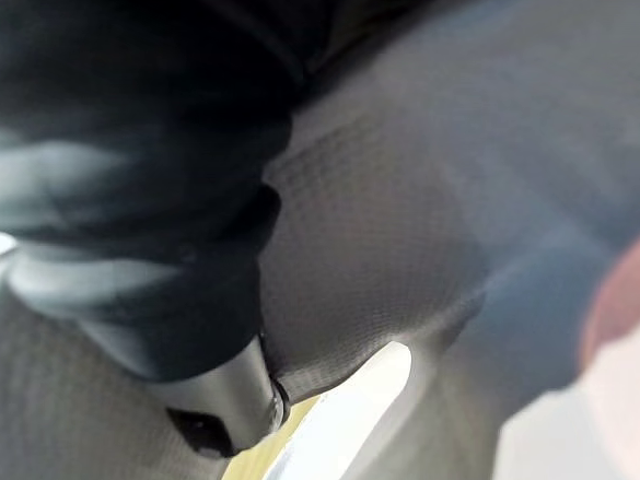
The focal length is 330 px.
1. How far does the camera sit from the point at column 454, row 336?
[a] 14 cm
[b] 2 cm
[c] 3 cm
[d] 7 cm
a
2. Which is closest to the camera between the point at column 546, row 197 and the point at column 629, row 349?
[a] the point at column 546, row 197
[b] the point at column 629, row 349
a
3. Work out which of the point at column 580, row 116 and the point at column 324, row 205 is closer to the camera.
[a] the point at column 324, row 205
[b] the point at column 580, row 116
a
